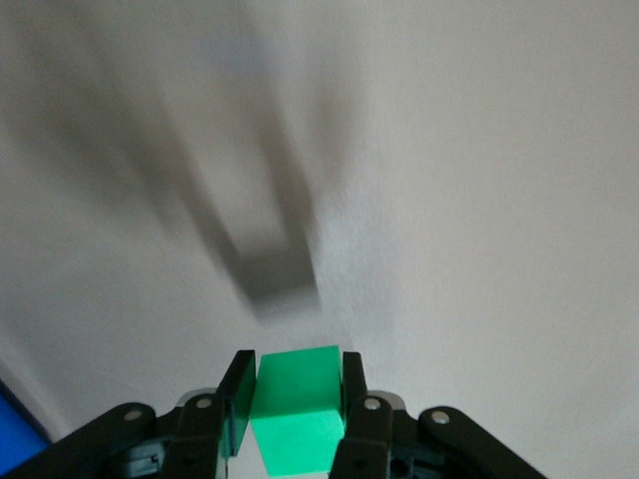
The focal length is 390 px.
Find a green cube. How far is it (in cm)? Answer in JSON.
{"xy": [296, 416], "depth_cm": 13.0}
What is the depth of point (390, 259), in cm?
19.3
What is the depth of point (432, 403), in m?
0.253
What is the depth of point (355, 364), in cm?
14.6
